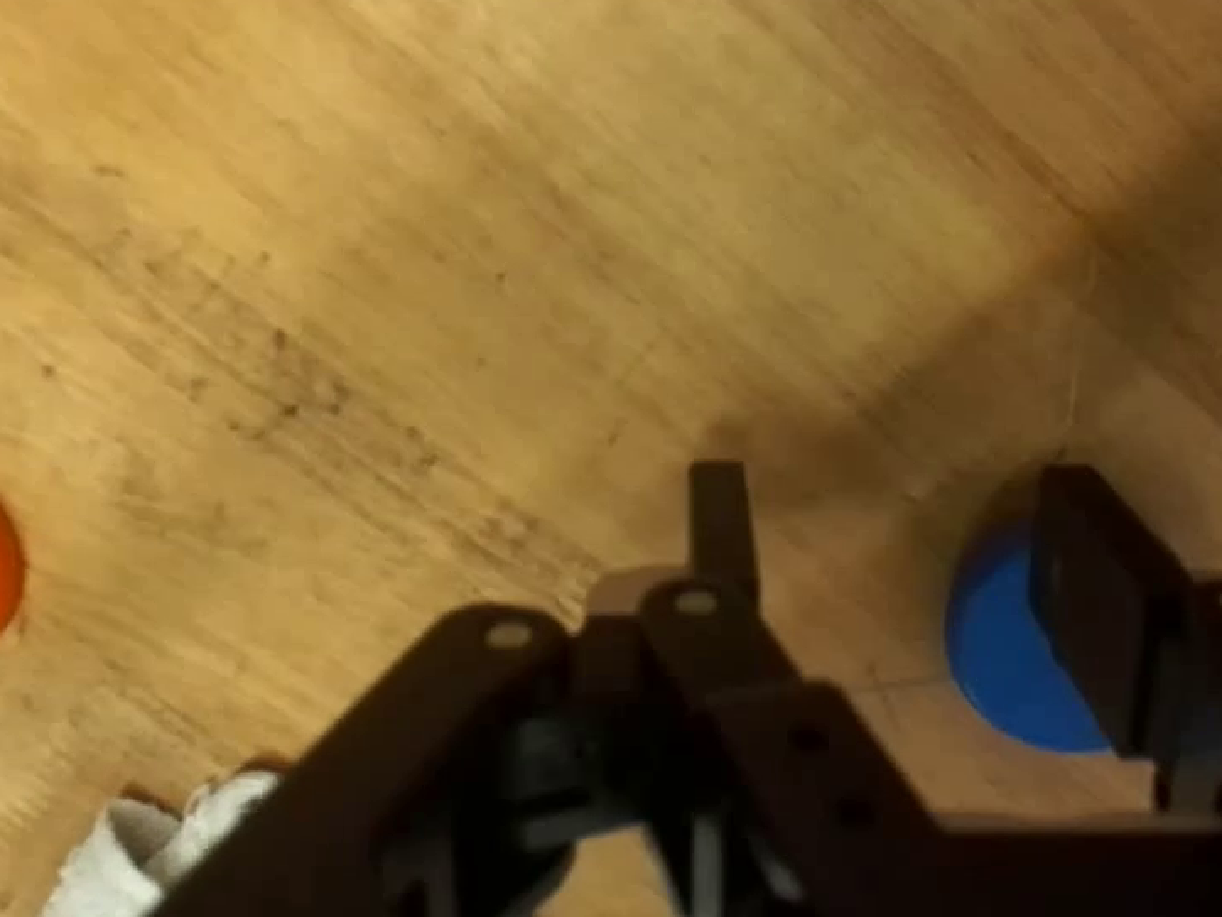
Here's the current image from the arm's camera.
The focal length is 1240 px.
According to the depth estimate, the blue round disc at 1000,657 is 182 millimeters from the camera.
